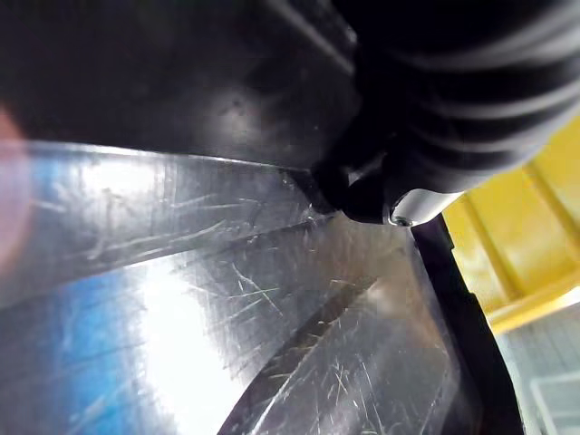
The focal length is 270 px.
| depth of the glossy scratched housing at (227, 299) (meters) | 0.08 |
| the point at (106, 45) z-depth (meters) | 0.05 |
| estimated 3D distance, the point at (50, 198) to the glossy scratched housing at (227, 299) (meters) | 0.04 |
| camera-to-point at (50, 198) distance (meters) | 0.05 |
